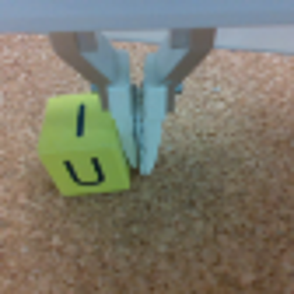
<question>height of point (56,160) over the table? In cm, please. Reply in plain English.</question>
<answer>It's 2.0 centimetres up.</answer>
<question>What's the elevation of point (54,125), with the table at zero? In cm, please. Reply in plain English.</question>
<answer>It's 2.7 centimetres up.</answer>
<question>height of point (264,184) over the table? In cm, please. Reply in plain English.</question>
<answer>Its height is 0.0 centimetres.</answer>
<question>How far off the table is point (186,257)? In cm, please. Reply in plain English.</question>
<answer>It's 0.0 centimetres up.</answer>
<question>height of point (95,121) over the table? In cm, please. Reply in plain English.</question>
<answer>It's 2.8 centimetres up.</answer>
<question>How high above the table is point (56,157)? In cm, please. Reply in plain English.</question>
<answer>It's 2.2 centimetres up.</answer>
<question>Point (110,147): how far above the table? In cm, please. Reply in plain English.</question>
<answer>Its height is 2.6 centimetres.</answer>
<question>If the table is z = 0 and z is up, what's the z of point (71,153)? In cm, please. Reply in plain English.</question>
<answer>Its height is 2.5 centimetres.</answer>
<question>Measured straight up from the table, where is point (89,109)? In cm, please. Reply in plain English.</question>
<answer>Its height is 2.8 centimetres.</answer>
